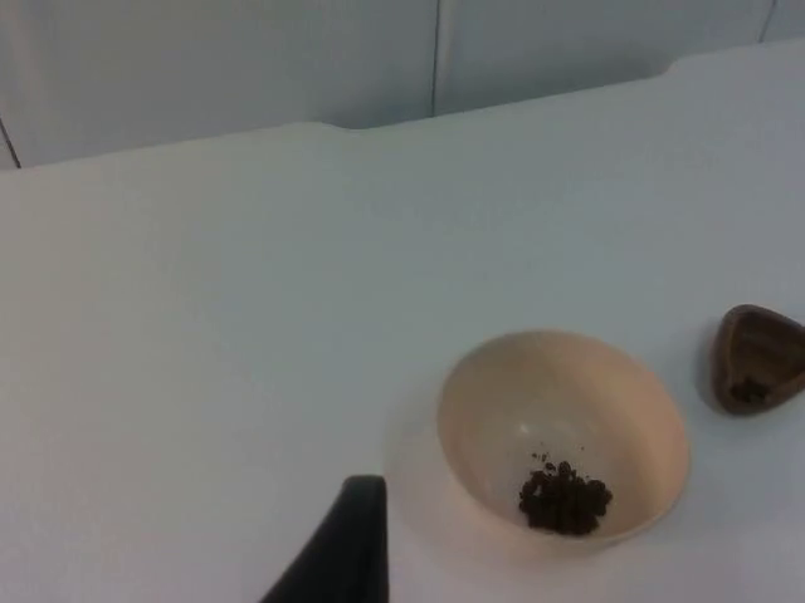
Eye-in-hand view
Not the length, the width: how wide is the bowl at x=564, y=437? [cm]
Probably around 13.2 cm.
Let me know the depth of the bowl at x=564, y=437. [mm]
Roughly 511 mm from the viewpoint.
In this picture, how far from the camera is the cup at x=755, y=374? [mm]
About 547 mm.
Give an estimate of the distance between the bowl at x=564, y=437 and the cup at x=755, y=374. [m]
Somewhere around 0.151 m.
